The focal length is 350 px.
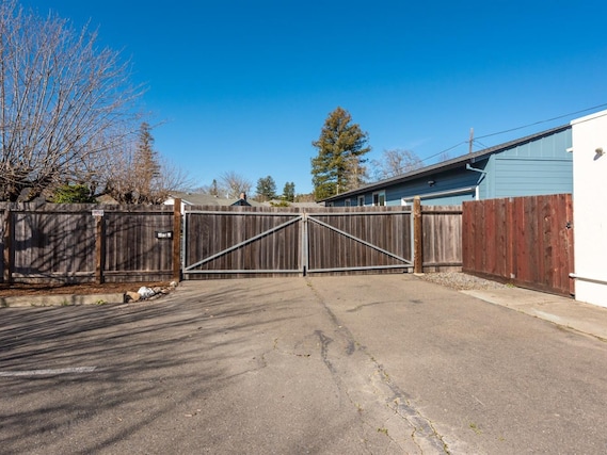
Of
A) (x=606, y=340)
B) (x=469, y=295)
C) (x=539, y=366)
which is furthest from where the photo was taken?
(x=469, y=295)

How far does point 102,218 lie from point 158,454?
298 inches

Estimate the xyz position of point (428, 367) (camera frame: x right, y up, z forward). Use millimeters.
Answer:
(1314, -1471, 3719)

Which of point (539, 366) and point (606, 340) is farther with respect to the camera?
point (606, 340)

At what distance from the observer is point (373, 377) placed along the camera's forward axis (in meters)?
3.49

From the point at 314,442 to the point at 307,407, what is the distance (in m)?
0.49

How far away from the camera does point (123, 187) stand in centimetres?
1653

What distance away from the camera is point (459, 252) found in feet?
33.0

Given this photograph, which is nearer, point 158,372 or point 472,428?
point 472,428

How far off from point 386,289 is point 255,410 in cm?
539

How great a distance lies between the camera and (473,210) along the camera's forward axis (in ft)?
30.9

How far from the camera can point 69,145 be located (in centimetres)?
849

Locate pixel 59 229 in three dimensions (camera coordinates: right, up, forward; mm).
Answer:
(-5855, -51, 8452)

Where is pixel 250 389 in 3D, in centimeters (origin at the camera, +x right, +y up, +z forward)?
(-49, -150, 327)

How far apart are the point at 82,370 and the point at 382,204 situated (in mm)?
15467

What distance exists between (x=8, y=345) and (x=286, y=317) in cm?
368

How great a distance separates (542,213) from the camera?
7.03m

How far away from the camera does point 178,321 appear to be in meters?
5.54

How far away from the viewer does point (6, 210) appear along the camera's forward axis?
8.17 metres

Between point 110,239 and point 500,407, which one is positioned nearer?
point 500,407

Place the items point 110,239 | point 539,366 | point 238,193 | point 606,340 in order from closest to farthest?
point 539,366 → point 606,340 → point 110,239 → point 238,193

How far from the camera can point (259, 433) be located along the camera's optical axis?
2580mm

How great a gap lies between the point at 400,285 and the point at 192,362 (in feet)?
18.5
